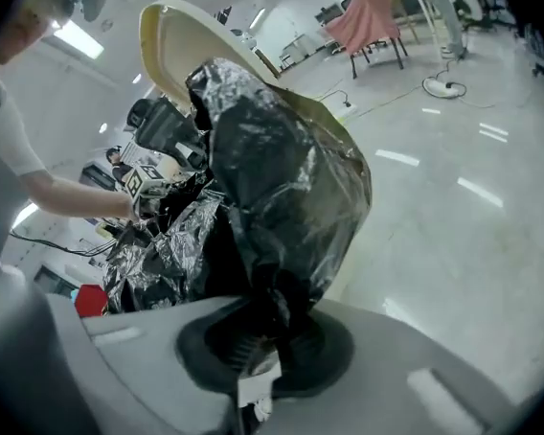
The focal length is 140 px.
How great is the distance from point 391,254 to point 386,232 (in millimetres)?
71

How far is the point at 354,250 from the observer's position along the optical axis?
0.420 m

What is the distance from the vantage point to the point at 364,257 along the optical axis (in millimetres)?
391

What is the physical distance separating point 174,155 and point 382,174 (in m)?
1.621

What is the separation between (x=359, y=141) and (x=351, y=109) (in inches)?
14.36

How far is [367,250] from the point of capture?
395 millimetres

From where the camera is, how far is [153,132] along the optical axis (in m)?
0.919

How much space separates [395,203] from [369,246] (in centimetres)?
17.2

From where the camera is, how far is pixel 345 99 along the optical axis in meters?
0.930

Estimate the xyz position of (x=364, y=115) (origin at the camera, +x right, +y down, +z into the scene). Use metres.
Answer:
(0.564, -0.615, 0.689)

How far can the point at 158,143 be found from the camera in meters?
1.015

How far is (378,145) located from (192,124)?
139.8 centimetres

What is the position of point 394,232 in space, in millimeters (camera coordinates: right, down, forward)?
(368, 44, 364)

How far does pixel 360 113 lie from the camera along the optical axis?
2.367 feet

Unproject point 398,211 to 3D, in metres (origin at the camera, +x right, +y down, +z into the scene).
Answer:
(0.404, -0.020, 0.380)

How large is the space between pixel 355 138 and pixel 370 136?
77 mm

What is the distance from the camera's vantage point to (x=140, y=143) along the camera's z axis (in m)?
0.928

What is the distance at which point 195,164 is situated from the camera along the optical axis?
1.264m
